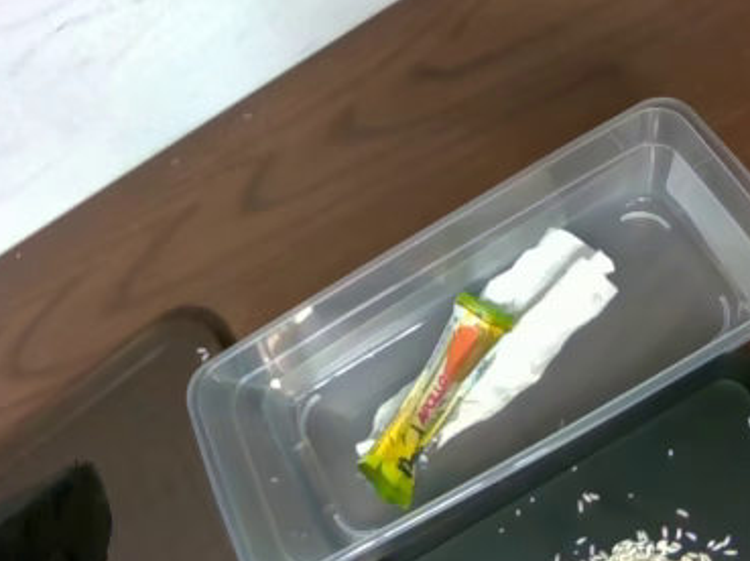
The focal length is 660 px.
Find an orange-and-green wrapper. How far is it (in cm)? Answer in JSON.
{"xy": [478, 326], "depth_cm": 42.3}
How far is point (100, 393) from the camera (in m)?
0.51
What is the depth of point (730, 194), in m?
0.34
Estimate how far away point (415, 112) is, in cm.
51.1
